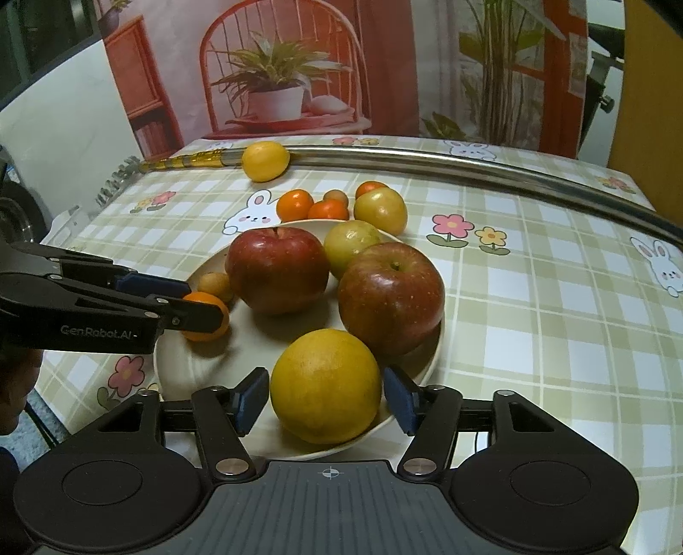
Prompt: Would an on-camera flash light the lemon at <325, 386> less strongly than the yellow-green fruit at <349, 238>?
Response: no

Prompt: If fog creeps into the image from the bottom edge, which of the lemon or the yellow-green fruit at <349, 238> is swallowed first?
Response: the lemon

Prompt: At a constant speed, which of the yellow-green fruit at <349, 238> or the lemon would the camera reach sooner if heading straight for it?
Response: the lemon

